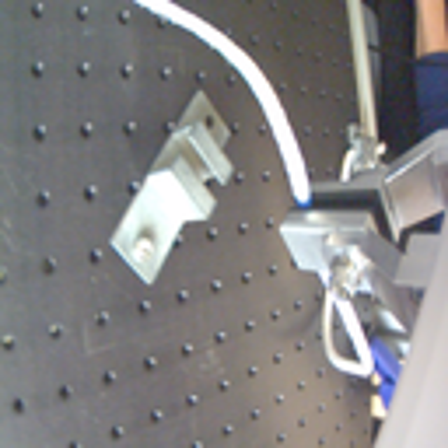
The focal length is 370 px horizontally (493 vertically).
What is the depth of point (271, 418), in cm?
26.4
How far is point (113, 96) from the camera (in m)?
0.193
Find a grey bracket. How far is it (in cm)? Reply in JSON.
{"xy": [173, 194], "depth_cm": 19.7}
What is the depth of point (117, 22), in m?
0.194
